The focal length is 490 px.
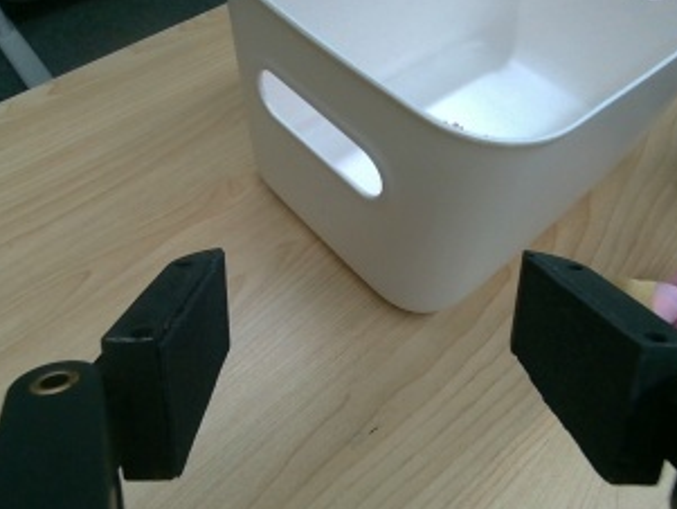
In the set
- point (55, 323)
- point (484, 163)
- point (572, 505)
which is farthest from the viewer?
point (55, 323)

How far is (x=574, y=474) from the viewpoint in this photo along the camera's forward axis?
0.24 meters

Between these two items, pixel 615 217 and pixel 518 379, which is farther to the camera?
pixel 615 217

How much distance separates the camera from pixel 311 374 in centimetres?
26.1

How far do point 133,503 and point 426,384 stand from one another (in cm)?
15.5

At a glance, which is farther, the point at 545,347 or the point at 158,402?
the point at 545,347

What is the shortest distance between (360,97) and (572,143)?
0.08 meters

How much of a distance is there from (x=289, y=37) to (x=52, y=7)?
1.74 metres

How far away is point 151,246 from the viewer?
29.6 centimetres

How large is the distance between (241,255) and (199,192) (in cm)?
5.8

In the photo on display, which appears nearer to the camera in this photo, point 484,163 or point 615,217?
point 484,163

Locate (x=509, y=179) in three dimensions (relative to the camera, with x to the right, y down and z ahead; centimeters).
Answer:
(5.9, -2.6, 17.2)

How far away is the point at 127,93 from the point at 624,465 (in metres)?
0.39

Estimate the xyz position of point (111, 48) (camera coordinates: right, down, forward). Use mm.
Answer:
(-678, -613, 1429)

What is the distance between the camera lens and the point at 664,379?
0.222 feet

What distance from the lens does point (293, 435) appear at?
0.24m

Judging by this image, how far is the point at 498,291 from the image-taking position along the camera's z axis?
0.30 meters

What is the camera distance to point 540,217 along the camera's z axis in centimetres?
25.7

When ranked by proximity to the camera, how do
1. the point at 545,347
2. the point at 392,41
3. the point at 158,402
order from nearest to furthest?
the point at 158,402, the point at 545,347, the point at 392,41

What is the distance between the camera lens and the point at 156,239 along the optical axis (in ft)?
0.98

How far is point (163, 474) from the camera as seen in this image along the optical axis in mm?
71

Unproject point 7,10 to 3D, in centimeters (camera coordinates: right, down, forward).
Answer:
(-103.9, -76.7, 149.4)
